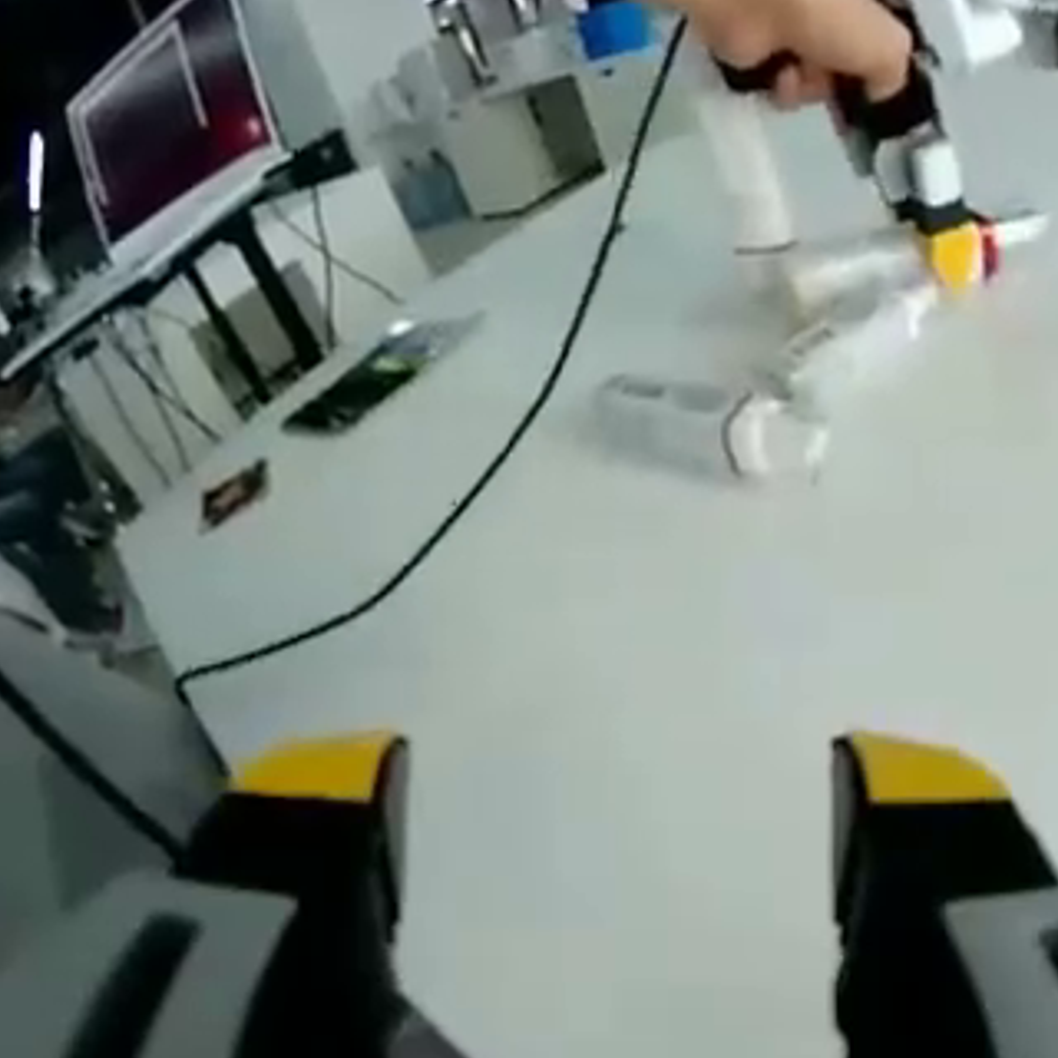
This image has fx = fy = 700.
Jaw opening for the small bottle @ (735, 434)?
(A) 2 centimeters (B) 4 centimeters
B
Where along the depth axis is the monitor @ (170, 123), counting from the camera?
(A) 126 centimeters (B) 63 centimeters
B
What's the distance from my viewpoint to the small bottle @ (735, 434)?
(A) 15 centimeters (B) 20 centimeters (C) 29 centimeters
C
